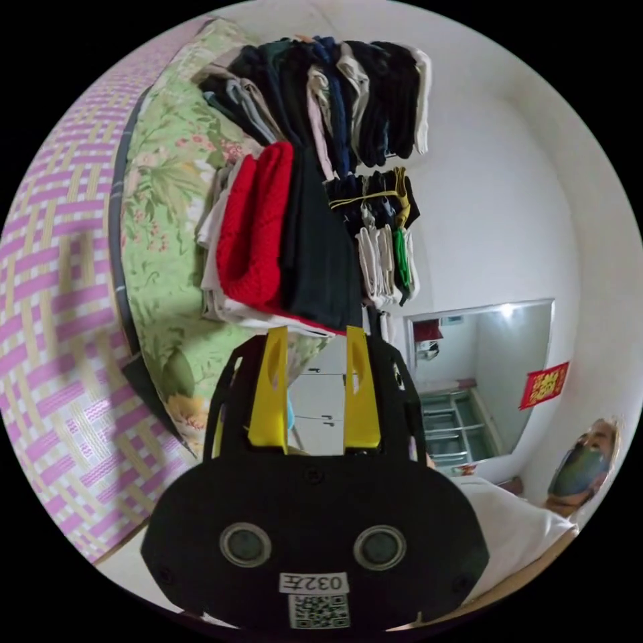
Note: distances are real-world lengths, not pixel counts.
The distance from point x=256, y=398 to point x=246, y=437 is two centimetres.
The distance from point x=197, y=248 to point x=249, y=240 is seven centimetres.
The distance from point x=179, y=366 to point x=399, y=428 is twenty centimetres.
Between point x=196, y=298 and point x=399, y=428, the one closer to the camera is point x=399, y=428.
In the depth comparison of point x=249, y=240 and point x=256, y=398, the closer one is point x=256, y=398.
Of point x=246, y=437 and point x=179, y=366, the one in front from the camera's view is point x=246, y=437.
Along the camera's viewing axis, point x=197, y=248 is eighteen centimetres out.
